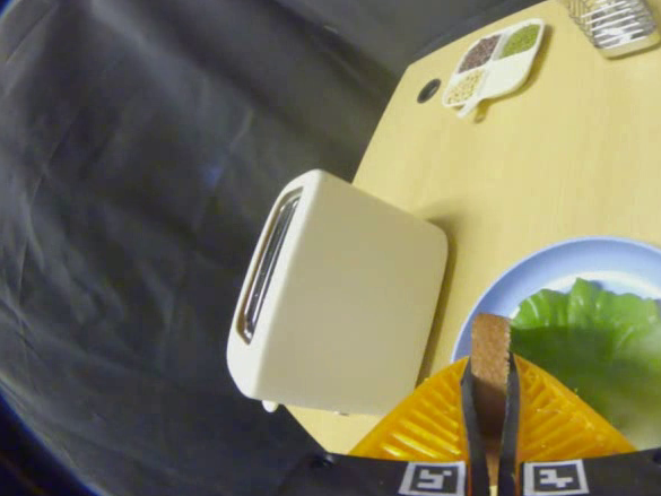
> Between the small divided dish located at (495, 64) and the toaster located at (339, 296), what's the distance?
39.2 cm
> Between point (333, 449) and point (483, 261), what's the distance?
34.1 cm
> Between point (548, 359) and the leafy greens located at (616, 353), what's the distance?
4.7 cm
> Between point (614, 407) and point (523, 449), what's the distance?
13.5 cm
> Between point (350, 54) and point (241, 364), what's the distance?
81.2 cm
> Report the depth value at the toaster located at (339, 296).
30.0 cm
